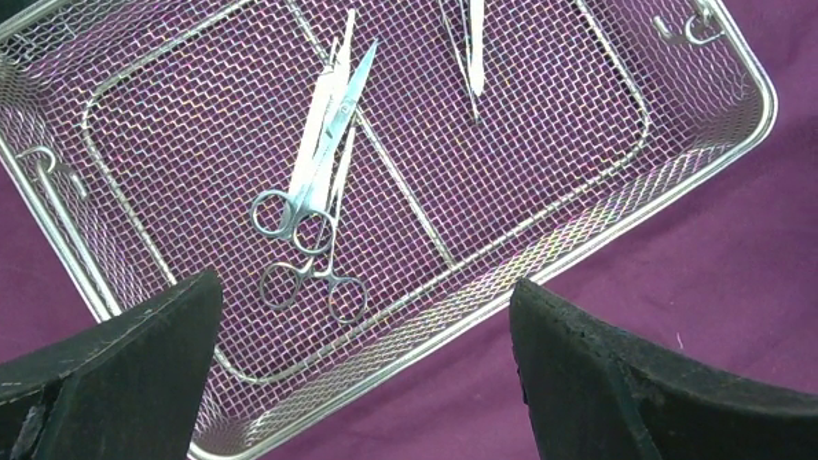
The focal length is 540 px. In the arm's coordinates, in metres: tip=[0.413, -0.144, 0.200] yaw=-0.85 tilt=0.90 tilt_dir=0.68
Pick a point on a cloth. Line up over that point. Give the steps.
Cloth: pixel (712, 279)
Going straight down, the gripper lands at: (351, 259)
Error right in the picture: about 0.228 m
Error up in the picture: about -0.014 m
Picture right, in the arm's axes = (cos(yaw), sin(yaw)) = (cos(-0.85), sin(-0.85)) = (0.660, -0.751)
Picture up, in the arm's axes = (-sin(yaw), cos(yaw)) = (0.751, 0.660)
Move = error right * picture right + error up * picture up = 0.228 * (0.660, -0.751) + (-0.014) * (0.751, 0.660) = (0.140, -0.180) m
New position = tip + move = (0.413, -0.144) + (0.140, -0.180) = (0.553, -0.324) m
Distance to move = sqrt(0.140^2 + (-0.180)^2) = 0.228 m
Lined up already (within 0.02 m)? 0.228 >= 0.02, so no
